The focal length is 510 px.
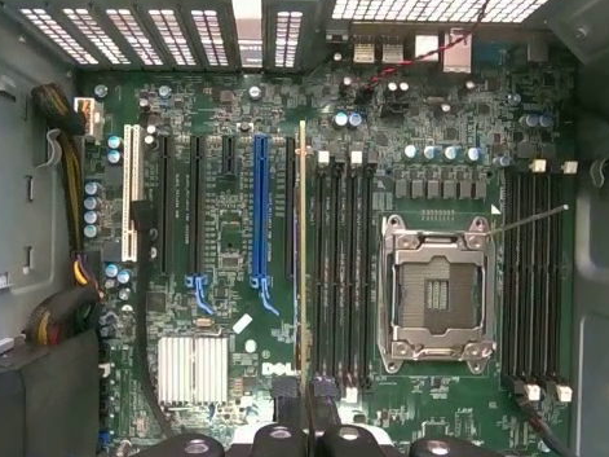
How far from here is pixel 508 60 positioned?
34.0 cm

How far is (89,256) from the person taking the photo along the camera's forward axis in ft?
1.002

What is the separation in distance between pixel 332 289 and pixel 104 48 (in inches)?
7.89

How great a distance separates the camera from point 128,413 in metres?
0.325

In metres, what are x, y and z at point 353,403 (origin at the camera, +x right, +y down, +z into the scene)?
(0.032, 0.114, 0.334)

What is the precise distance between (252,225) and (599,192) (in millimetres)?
220

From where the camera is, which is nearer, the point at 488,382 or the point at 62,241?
the point at 62,241

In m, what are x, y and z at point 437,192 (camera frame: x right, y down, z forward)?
(0.085, -0.023, 0.333)

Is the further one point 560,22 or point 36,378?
point 560,22

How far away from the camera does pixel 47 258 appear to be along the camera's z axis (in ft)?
0.942

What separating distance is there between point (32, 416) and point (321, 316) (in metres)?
0.177

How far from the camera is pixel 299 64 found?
31.5 centimetres

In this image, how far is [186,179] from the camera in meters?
0.328

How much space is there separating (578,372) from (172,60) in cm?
32.6

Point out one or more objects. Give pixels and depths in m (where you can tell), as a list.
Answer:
- ram [303,260]
- cpu socket [438,293]: 0.337 m
- motherboard [211,299]: 0.329 m

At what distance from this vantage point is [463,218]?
13.40 inches

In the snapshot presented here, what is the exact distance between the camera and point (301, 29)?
0.257 meters

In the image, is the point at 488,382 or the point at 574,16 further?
the point at 488,382
